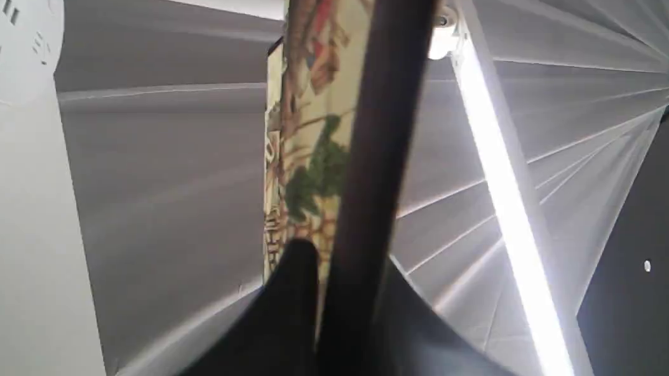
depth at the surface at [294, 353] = 7.6 cm
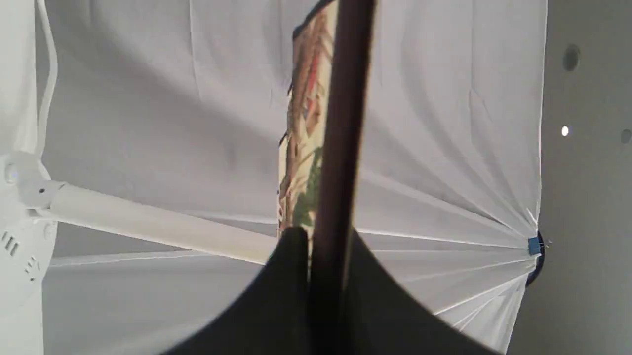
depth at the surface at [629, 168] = 235.6 cm
